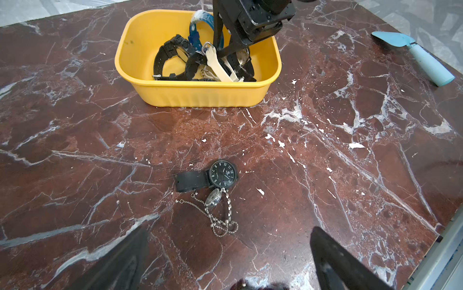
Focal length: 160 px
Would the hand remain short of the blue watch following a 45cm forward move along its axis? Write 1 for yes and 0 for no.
0
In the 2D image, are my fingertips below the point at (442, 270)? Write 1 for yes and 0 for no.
0
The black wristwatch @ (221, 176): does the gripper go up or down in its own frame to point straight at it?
down
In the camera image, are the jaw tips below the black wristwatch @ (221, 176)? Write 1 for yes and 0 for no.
1
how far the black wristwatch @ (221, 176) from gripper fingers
13.3cm
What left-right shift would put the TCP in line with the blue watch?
4.8cm to the left
